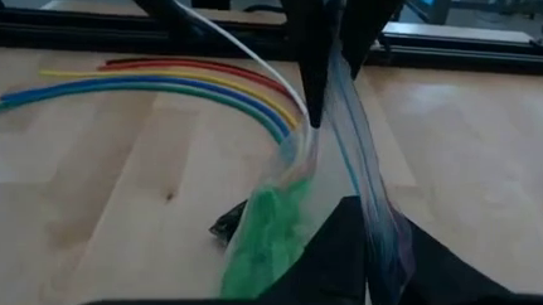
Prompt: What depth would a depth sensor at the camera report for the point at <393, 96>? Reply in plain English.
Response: 41.6 cm.

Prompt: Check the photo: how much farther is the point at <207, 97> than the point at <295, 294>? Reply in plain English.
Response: 33.4 cm.

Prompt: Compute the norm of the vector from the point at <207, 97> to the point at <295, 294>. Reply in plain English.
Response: Around 34.7 cm.

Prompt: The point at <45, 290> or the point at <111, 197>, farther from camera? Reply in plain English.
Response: That's the point at <111, 197>.

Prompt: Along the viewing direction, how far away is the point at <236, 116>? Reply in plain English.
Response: About 36.9 cm.

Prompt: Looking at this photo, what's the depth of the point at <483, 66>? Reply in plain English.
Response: Maybe 48.4 cm.

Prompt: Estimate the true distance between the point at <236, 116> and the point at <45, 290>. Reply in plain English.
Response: Estimated: 19.7 cm.

